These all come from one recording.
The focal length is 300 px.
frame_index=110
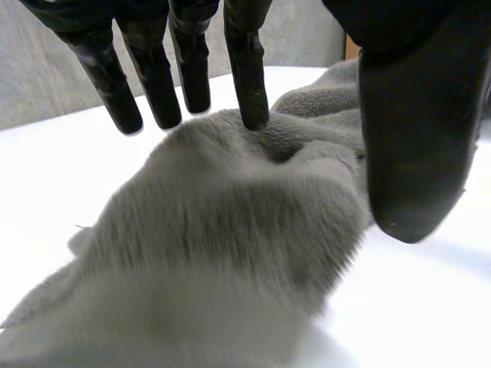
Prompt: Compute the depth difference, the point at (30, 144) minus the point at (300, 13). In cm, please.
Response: -58.6

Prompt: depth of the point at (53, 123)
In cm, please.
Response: 59.8

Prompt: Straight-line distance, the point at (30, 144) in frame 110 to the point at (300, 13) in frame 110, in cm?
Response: 99.3

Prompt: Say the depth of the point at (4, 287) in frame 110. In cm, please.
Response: 27.1

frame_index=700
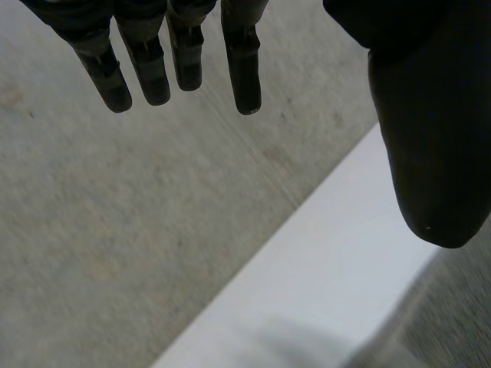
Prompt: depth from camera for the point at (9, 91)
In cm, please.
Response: 40.5

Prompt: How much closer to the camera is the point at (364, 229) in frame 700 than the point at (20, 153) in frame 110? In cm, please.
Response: 10.4

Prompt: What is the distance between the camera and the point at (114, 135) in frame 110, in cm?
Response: 55.3

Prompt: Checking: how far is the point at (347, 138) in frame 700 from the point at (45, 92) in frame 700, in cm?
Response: 55.1

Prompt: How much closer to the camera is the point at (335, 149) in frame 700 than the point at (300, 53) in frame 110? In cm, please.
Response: 53.8

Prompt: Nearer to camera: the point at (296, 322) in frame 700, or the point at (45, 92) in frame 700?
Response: point at (296, 322) in frame 700

